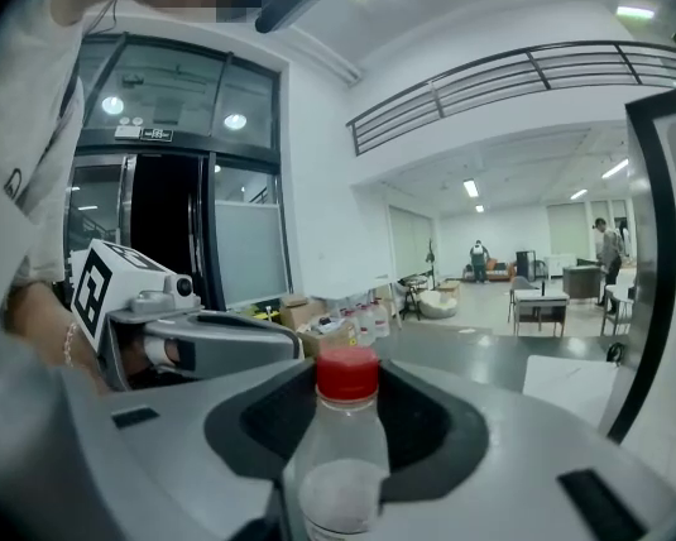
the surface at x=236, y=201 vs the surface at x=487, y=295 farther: the surface at x=487, y=295
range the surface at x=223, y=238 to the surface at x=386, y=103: 3.3 m
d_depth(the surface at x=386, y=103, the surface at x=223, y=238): 0.5 m
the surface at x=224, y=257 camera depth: 2.0 m
